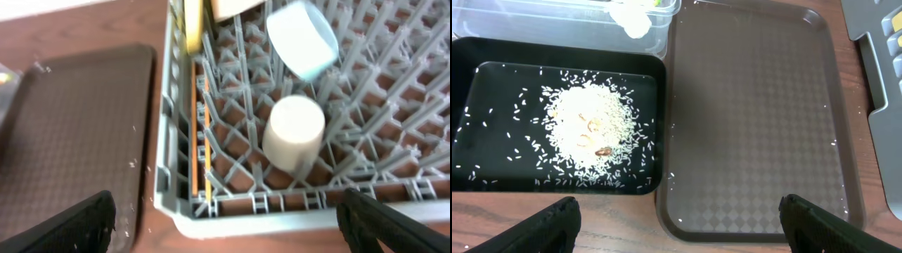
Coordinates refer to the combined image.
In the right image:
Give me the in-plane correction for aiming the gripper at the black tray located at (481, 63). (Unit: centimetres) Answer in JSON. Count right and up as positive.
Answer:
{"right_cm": -27.5, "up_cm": 1.3}
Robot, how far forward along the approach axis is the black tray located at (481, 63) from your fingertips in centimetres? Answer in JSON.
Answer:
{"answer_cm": 25.0}
